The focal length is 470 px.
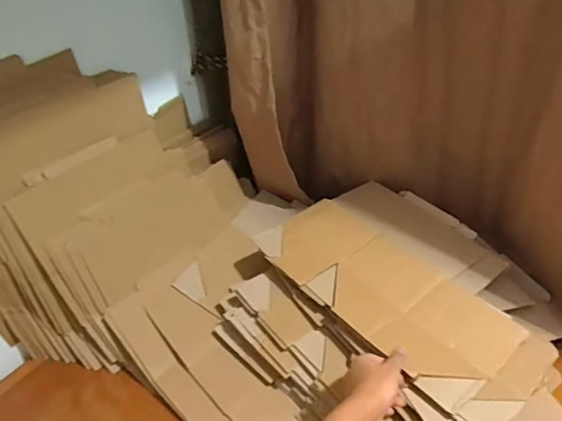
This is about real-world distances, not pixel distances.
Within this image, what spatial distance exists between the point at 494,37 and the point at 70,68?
0.624 meters

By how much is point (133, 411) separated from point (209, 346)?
150 mm

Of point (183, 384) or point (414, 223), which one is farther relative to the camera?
point (414, 223)

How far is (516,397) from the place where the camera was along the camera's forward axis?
22.51 inches

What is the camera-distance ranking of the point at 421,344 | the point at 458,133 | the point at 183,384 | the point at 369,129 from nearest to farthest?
the point at 421,344 < the point at 183,384 < the point at 458,133 < the point at 369,129

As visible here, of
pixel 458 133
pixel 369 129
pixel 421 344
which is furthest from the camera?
pixel 369 129

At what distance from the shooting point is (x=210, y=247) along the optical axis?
85.7 centimetres

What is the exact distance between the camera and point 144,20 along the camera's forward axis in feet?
2.741

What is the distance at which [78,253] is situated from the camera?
752mm

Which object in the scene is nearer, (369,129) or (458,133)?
(458,133)

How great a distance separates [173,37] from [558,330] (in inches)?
33.39

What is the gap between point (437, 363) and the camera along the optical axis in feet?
1.983

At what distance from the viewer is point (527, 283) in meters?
0.799

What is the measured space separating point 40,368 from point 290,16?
2.351ft

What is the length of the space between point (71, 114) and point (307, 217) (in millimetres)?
423

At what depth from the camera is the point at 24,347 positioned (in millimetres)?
807

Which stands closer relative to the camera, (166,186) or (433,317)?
(433,317)

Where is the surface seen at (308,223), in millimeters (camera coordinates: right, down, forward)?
(49, 23, 824)

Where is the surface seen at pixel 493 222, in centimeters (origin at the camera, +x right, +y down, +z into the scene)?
(38.7, 2.3, 85.0)

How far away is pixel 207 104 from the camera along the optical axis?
3.207 feet

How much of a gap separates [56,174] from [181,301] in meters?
0.287

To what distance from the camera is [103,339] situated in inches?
29.39

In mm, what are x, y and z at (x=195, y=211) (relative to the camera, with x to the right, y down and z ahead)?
(-163, 3, 885)
